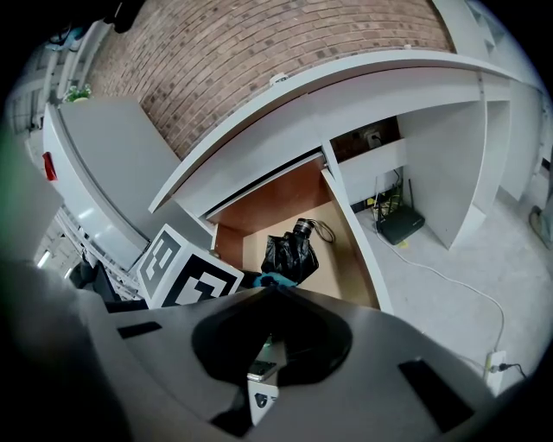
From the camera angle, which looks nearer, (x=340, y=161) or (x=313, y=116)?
(x=313, y=116)

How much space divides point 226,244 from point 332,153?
0.304 meters

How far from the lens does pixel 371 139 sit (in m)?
0.576

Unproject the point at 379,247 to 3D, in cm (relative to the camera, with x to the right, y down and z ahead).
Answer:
(55.4, 14.1, 59.2)

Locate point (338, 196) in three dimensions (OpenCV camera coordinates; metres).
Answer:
(0.091, -0.037, 0.182)

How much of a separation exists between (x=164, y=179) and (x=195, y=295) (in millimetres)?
714

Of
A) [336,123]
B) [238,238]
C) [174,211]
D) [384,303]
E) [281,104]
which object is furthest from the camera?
[174,211]

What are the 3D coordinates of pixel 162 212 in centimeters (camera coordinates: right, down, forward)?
(-50.9, -3.7, 47.0)

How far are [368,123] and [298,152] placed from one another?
12.7 cm

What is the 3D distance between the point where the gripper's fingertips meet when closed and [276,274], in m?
0.114

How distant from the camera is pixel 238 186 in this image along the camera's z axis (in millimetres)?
227

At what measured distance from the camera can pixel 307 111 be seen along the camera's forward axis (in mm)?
147

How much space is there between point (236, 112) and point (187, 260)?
0.146 m

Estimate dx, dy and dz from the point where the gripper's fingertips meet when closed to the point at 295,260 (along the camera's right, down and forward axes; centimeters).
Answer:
(3.7, 1.2, 10.5)

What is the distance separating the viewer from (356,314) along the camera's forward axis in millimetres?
56

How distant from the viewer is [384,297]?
0.328 feet

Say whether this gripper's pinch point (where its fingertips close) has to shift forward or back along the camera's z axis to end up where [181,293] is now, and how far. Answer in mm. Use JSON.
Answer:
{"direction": "back", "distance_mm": 28}

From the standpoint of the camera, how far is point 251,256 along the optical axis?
0.340 metres

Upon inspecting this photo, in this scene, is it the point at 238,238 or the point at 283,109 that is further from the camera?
the point at 238,238

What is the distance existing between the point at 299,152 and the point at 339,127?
0.240 feet

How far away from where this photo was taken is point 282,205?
0.292 m

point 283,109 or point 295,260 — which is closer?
point 283,109

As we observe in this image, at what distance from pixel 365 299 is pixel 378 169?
67.9 centimetres

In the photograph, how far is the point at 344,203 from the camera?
0.173 m

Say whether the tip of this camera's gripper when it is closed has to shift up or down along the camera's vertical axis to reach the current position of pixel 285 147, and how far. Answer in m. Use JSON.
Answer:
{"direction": "up", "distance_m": 0.164}

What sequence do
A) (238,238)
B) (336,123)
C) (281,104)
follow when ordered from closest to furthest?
(281,104) → (336,123) → (238,238)

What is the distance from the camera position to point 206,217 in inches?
11.73
